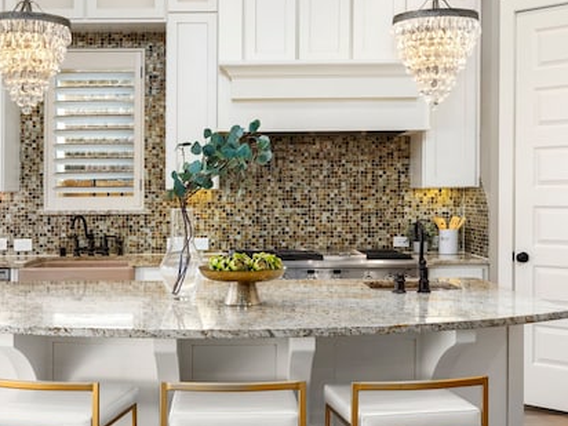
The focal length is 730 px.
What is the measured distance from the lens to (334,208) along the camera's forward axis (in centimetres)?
534

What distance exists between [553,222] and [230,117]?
213cm

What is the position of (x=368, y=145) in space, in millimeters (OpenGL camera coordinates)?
(615, 494, -5355)

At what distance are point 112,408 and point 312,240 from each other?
3065mm

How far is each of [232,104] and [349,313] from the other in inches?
98.3

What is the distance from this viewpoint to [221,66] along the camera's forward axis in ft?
15.4

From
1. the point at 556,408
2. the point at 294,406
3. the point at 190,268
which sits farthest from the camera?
the point at 556,408

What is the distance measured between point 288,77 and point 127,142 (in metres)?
1.32

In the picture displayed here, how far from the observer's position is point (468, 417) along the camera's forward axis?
2.42 m

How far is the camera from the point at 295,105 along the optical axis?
15.7 ft

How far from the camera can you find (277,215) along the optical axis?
5.31m

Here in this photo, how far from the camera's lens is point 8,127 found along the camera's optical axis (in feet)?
16.0

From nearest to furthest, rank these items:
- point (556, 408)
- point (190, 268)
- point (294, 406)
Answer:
point (294, 406) < point (190, 268) < point (556, 408)

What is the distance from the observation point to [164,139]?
5.23m

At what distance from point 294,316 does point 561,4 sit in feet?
10.0

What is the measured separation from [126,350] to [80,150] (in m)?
2.74

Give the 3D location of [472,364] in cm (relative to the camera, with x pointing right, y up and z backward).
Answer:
(75, -61, -298)

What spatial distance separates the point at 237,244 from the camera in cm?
529

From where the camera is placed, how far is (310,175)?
5326 mm

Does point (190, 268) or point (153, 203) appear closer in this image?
point (190, 268)

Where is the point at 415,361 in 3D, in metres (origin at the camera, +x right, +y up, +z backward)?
(0.51, -0.58, -2.90)

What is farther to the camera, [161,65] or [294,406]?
[161,65]
